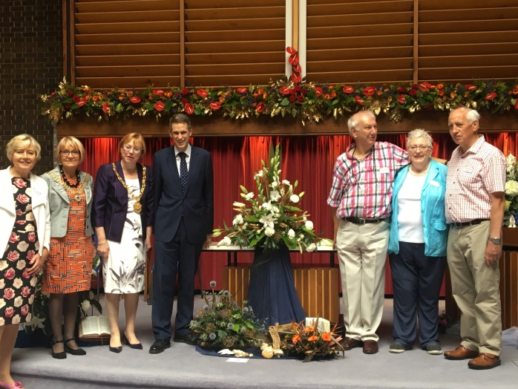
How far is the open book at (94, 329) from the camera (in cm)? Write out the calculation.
Endpoints: (78, 329), (110, 329)
Actual size ≈ 22.4 cm
Size in pixels = 110 - 78 = 32 px
Focal length ≈ 630 px
Distance from the camera = focal length × actual size / size in pixels = 630 × 22.4 / 32 = 441.0 cm
